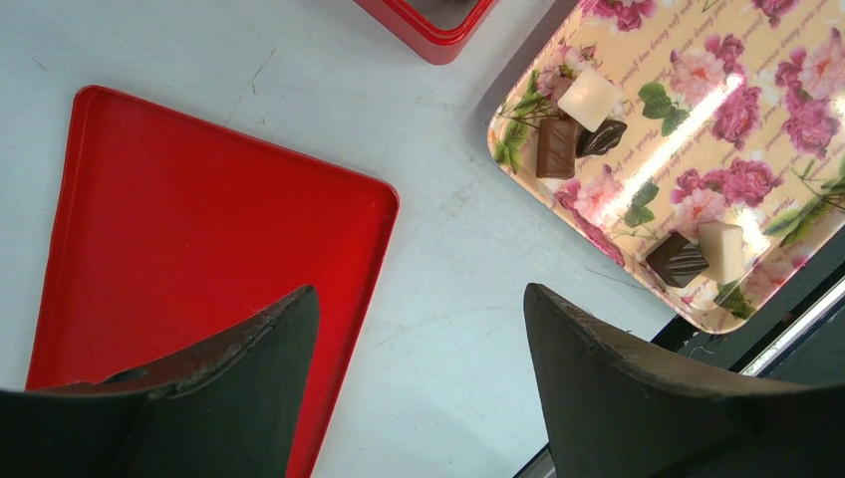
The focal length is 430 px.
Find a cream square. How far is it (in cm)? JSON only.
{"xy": [591, 97], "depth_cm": 24.1}
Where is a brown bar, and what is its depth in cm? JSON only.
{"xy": [556, 146], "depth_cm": 24.9}
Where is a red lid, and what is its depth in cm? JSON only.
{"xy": [199, 229], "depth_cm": 27.6}
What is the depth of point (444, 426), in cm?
31.0
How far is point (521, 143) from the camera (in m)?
0.26
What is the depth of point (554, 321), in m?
0.11
